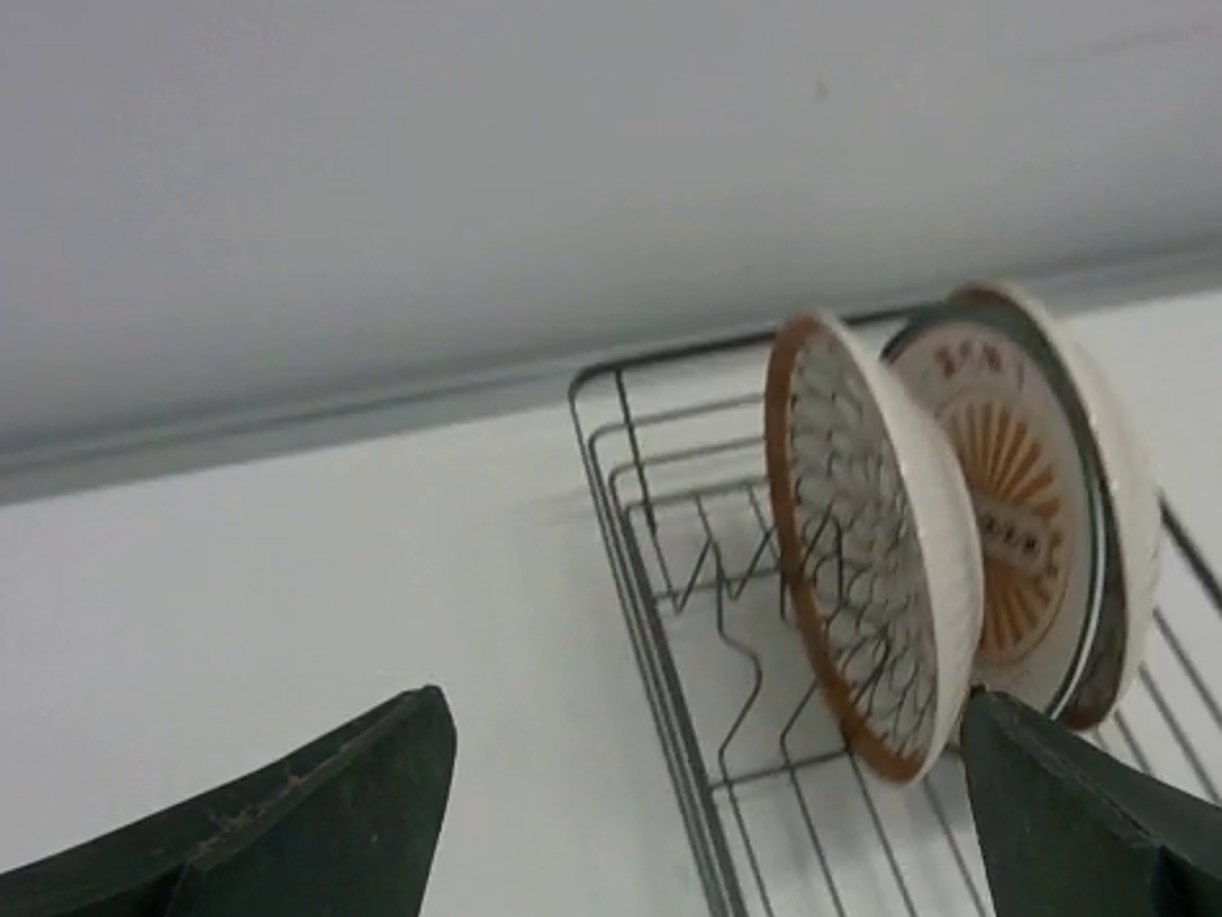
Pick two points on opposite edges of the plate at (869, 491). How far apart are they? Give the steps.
Physical size ≈ 18.4 cm
Edge pixels: (843, 326), (916, 780)
Size in the image = √((916 - 843)² + (780 - 326)²) = 460 px
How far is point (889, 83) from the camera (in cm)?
60.1
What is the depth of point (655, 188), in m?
0.610
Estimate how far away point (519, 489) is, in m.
0.585
